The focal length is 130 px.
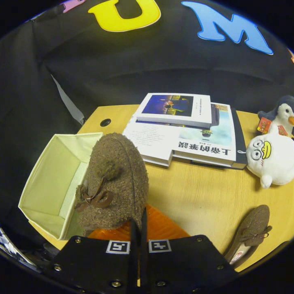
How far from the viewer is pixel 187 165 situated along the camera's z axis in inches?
14.53

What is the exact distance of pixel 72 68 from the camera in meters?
0.553

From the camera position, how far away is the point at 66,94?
0.746m

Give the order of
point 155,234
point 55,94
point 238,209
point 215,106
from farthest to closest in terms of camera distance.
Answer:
point 55,94 → point 215,106 → point 238,209 → point 155,234

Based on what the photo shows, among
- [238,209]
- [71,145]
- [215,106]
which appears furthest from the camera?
[215,106]

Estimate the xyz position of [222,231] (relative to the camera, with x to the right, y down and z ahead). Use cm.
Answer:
(18.9, 23.0, 22.4)

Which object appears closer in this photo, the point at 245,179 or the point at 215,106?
the point at 245,179

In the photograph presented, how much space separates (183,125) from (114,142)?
0.282m

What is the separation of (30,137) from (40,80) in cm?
42.8

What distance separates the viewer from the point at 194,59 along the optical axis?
1.277 ft

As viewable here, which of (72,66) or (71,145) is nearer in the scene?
(71,145)

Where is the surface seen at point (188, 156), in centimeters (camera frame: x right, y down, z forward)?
(10.6, 2.7, 32.8)

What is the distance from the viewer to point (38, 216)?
0.216m

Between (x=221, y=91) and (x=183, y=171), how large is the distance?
41.9cm

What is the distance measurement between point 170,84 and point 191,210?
1.815 ft

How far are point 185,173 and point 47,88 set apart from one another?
0.938m

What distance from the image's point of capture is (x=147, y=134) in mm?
381

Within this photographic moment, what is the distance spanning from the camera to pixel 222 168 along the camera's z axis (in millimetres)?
334

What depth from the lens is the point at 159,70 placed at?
1.582 ft

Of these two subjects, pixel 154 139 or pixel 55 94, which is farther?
pixel 55 94

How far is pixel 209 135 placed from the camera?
1.077 ft

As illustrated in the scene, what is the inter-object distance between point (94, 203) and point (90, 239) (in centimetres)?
4.5

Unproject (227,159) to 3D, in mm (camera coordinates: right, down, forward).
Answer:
(190, 31, 273)
